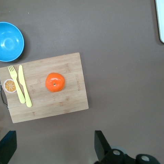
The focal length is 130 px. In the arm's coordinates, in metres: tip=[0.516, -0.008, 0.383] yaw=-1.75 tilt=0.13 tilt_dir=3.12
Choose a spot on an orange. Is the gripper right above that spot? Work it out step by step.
Orange: at (55, 82)
Where the gripper would land: (59, 81)
Error right in the image ≈ -0.014 m
Error up in the image ≈ -0.003 m
Image right, in the arm's axes = (cos(yaw), sin(yaw)) = (cos(-1.75), sin(-1.75)) = (-0.178, -0.984)
Image up, in the arm's axes = (-sin(yaw), cos(yaw)) = (0.984, -0.178)
Move = error right × image right + error up × image up = -0.014 × (-0.178, -0.984) + (-0.003) × (0.984, -0.178) = (0.000, 0.014) m
Target = tip + move = (0.516, -0.008) + (0.000, 0.014) = (0.516, 0.006) m
Distance to move = √(0.000² + 0.014²) = 0.014 m
Lined up (within 0.02 m)? 0.014 < 0.02, so yes
